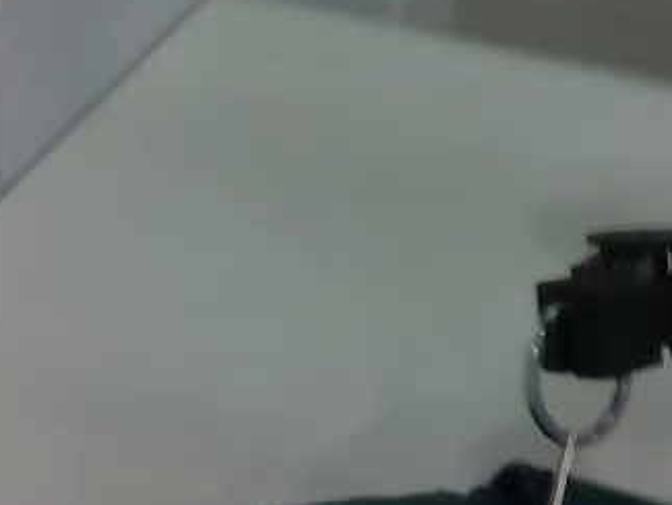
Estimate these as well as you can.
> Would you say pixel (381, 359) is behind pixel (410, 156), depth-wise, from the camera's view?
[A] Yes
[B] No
B
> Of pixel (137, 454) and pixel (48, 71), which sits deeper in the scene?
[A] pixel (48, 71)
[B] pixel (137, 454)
A
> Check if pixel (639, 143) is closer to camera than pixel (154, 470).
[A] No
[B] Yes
A
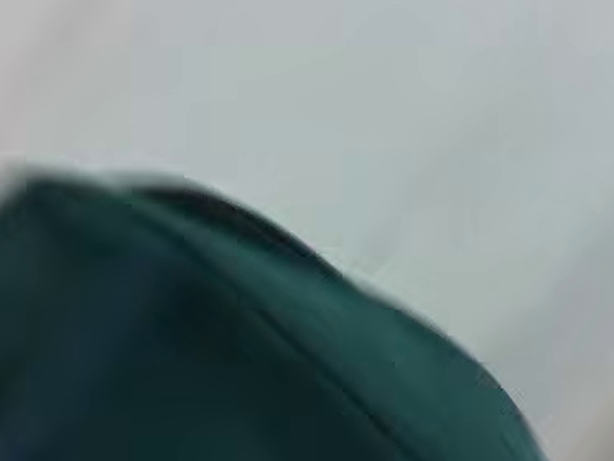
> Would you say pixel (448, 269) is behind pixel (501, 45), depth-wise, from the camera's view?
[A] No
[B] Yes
B
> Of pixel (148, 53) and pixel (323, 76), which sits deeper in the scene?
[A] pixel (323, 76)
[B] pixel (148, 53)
A
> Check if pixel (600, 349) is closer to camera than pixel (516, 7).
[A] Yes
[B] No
B
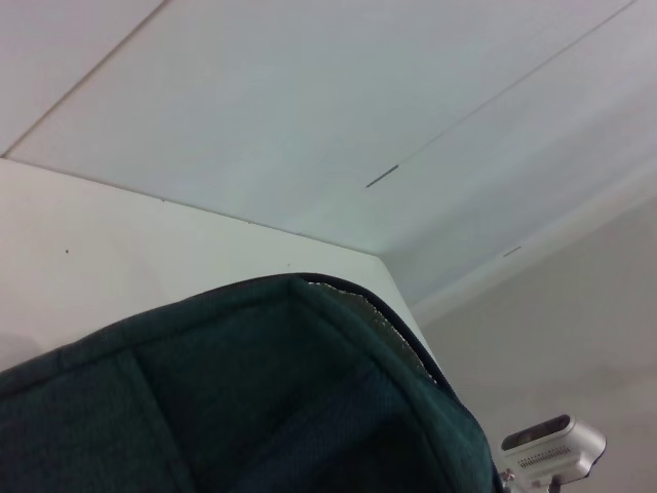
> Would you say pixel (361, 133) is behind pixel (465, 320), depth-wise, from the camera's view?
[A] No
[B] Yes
A
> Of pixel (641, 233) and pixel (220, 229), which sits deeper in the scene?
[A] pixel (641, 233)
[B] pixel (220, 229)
A
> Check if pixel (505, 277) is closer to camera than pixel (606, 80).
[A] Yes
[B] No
B
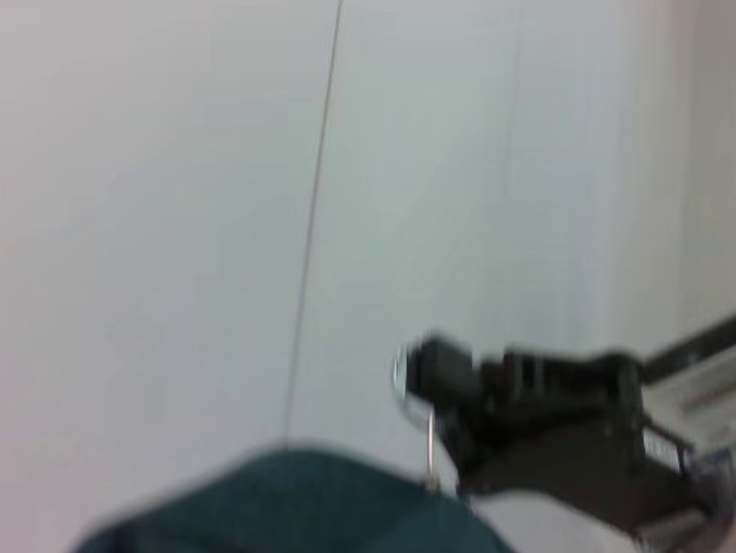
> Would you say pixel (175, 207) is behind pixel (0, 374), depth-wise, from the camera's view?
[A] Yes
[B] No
A
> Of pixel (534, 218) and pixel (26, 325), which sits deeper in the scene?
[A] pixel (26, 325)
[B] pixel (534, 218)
B
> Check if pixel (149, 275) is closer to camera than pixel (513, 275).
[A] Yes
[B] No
A
